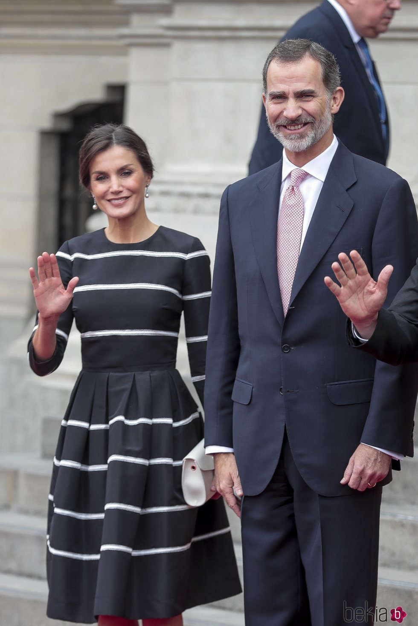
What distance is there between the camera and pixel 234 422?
5.79 m

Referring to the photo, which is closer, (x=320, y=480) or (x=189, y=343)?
(x=320, y=480)

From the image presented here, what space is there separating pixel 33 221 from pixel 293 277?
11227 mm

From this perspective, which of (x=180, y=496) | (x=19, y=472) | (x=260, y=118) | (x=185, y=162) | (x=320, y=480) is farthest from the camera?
(x=185, y=162)

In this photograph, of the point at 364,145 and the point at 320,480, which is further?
the point at 364,145

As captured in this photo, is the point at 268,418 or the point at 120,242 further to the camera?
the point at 120,242

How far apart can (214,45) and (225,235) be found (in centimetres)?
635

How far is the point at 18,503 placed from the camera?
10.1 m

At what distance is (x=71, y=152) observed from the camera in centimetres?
1678

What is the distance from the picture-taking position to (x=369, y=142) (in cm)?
761

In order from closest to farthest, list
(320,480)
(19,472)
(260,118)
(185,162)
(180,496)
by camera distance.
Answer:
(320,480), (180,496), (260,118), (19,472), (185,162)

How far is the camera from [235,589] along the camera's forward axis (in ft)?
22.1

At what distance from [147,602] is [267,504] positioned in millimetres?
943

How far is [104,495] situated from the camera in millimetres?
6469

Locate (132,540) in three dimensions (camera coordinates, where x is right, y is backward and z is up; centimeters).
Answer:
(-26, -629, -77)

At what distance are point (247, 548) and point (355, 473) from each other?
530 millimetres

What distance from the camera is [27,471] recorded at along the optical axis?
9.93 m

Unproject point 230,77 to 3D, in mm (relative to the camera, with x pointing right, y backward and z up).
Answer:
(139, -12055, 1522)

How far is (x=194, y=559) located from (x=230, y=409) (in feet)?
3.26

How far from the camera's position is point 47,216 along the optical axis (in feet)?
55.0

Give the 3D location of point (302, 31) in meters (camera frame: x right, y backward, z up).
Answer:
(0.38, -7.61, 1.15)

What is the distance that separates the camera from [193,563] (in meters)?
6.69

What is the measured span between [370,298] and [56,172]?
481 inches
